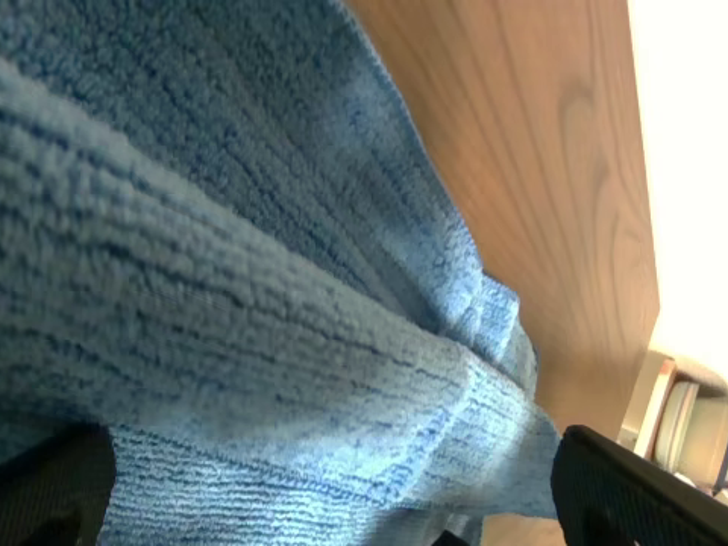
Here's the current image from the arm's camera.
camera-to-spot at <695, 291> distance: 64.6 centimeters.
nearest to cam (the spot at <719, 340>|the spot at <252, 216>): The spot at <252, 216>.
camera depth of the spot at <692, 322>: 73.4 centimeters.
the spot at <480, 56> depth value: 17.8 centimeters.
